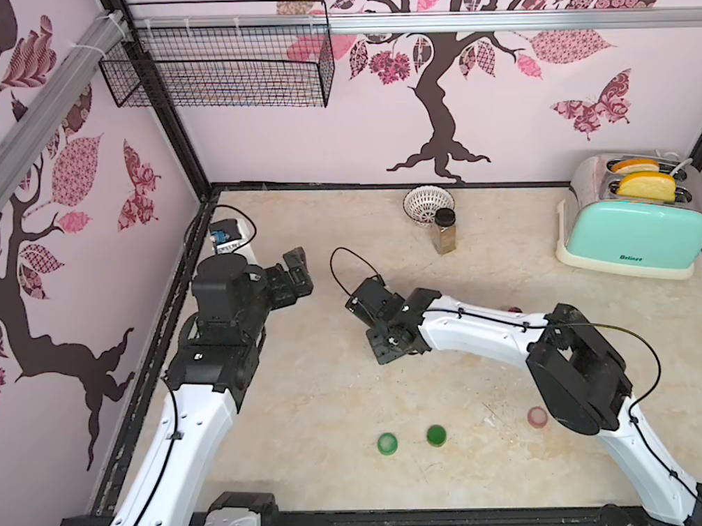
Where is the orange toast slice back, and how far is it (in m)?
(629, 165), 0.988 m
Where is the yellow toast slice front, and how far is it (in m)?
(654, 186), 0.953 m
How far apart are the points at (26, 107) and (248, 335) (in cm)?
47.4
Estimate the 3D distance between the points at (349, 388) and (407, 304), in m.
0.28
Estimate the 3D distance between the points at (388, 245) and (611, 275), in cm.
47.9
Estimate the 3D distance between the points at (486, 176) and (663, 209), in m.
0.43
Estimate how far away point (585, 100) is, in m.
1.11
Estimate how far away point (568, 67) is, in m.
1.04
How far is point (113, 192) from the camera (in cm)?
86.0
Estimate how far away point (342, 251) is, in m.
0.84
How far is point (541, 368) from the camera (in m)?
0.54
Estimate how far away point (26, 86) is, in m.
0.72
